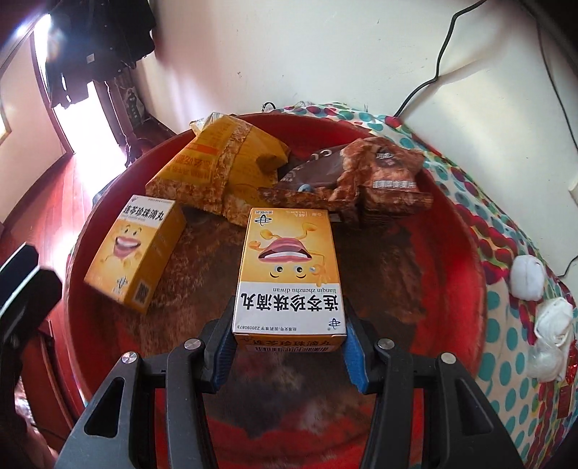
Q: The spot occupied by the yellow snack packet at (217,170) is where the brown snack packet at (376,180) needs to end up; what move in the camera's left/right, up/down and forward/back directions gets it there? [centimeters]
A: 10.5 to the left / 1.5 up / 2.5 forward
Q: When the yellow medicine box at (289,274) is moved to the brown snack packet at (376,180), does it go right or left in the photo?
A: right
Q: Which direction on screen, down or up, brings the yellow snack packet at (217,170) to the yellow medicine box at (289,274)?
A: down
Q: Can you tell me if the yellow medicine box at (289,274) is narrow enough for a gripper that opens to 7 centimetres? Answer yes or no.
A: yes
